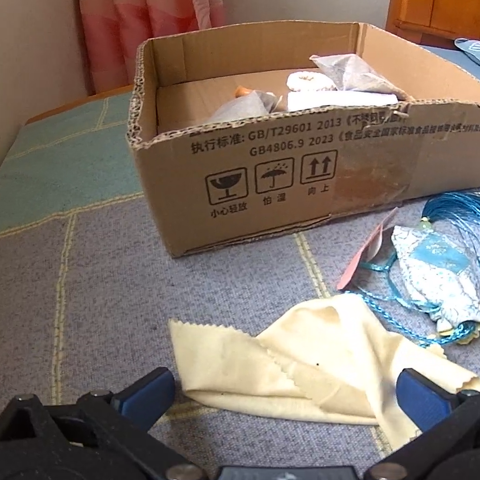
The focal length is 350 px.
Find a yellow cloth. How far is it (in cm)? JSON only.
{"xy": [325, 362], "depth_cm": 14.8}
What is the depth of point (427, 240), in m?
0.187
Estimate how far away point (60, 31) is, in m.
0.396
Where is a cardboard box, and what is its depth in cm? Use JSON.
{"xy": [219, 183], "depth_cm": 15.9}
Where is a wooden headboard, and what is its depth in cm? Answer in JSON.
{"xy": [431, 10], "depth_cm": 80.2}
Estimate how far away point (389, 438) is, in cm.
13.4
